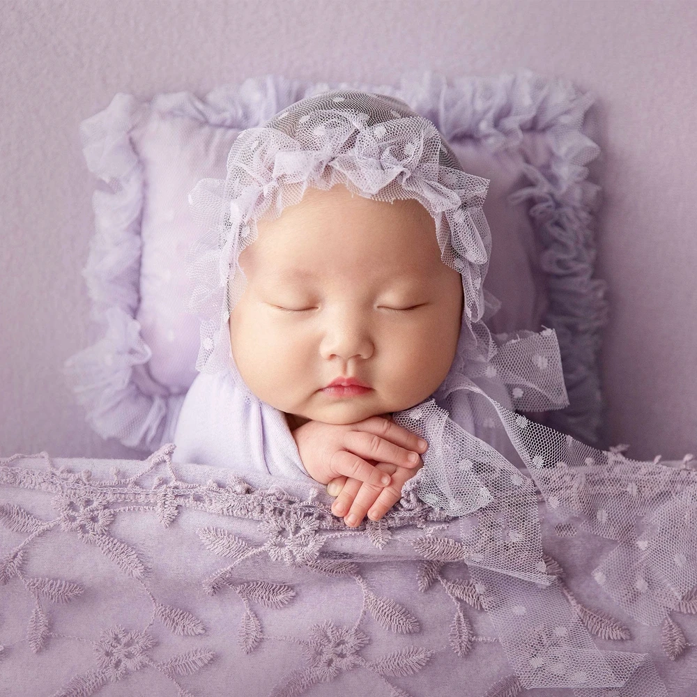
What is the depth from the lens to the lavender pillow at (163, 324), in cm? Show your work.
Edge pixels: (84, 270), (594, 266)
True size across the view: about 25.4 cm
Apparent size = sqrt((594 - 84)^2 + (270 - 266)^2) = 510 px
Focal length: about 990 px
Distance = focal length * true size / apparent size = 990 * 25.4 / 510 = 49.3 cm
